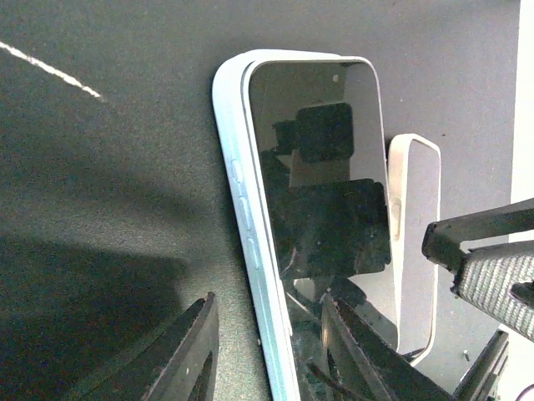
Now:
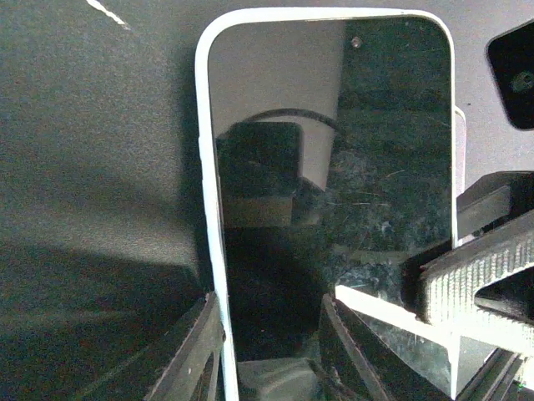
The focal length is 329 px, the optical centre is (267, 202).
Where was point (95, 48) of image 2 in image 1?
[70, 123]
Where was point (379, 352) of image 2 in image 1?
on the gripper
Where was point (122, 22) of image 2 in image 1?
[98, 93]
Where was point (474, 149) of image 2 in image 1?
[449, 178]
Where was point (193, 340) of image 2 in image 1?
on the gripper
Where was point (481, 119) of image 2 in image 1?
[455, 148]
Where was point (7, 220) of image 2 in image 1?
out of view
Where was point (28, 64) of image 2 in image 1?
out of view
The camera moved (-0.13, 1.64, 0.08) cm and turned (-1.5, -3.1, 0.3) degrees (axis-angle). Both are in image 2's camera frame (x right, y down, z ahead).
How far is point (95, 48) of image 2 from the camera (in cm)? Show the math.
Same point in image 1: (70, 123)
Lens distortion: small
Corrected for the turn = (70, 123) rotated by (1.5, 3.1, -0.3) degrees = (92, 117)
Shift in y = 117 - 48 = 69 px
Pixels from centre = 117 - 202 = -85 px
Depth = (focal length * move down - pixels from centre * move ahead) / shift = (329 * 1.64 - (-85) * 0.08) / 69 = (539.56 - (-6.8)) / 69 = 546.36 / 69 = 7.9 cm
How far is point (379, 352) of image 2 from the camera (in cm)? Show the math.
Same point in image 1: it moves with the camera, so can't triangulate
Depth by eye: about 6.1 cm
